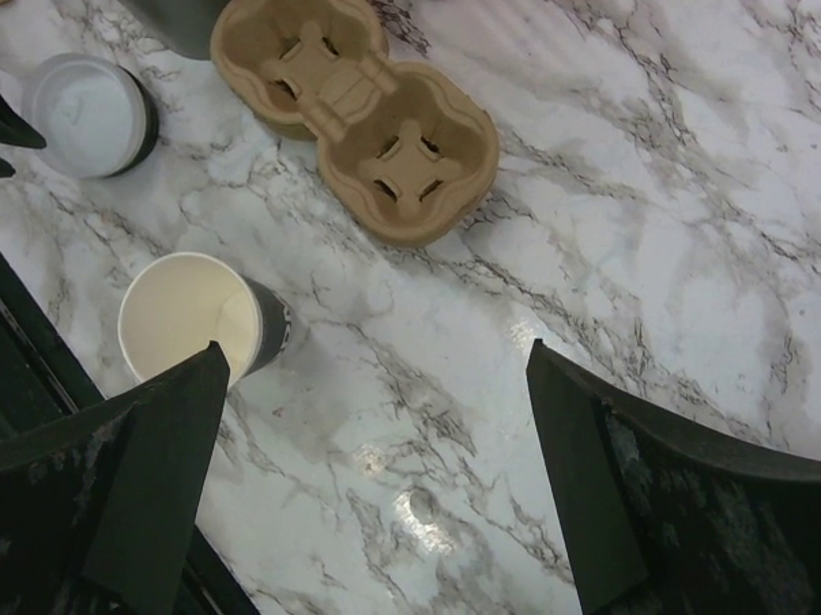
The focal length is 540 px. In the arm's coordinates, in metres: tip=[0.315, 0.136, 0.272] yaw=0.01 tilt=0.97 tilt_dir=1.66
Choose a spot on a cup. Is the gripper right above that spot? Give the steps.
Cup: pixel (189, 301)
Where the gripper would land: (425, 348)
Offset right in the picture ~ -0.176 m
Offset up in the picture ~ 0.036 m
Picture right, in the arm's axes = (cos(yaw), sin(yaw)) = (cos(0.01), sin(0.01)) = (1.000, 0.010)
Picture up, in the arm's axes = (-sin(yaw), cos(yaw)) = (-0.010, 1.000)
Move = offset right * picture right + offset up * picture up = -0.176 * (1.000, 0.010) + 0.036 * (-0.010, 1.000) = (-0.176, 0.034) m
New position = tip + move = (0.315, 0.136) + (-0.176, 0.034) = (0.139, 0.170) m
Distance to move = sqrt((-0.176)**2 + 0.034**2) = 0.179 m
Lined up (within 0.02 m)? 0.179 >= 0.02, so no
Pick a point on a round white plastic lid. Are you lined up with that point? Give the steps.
Round white plastic lid: pixel (83, 101)
Where the gripper would land: (425, 348)
Offset right in the picture ~ -0.267 m
Offset up in the picture ~ 0.197 m
Picture right, in the arm's axes = (cos(yaw), sin(yaw)) = (cos(0.01), sin(0.01)) = (1.000, 0.010)
Picture up, in the arm's axes = (-sin(yaw), cos(yaw)) = (-0.010, 1.000)
Move = offset right * picture right + offset up * picture up = -0.267 * (1.000, 0.010) + 0.197 * (-0.010, 1.000) = (-0.269, 0.194) m
New position = tip + move = (0.315, 0.136) + (-0.269, 0.194) = (0.046, 0.330) m
Distance to move = sqrt((-0.269)**2 + 0.194**2) = 0.332 m
Lined up (within 0.02 m)? 0.332 >= 0.02, so no
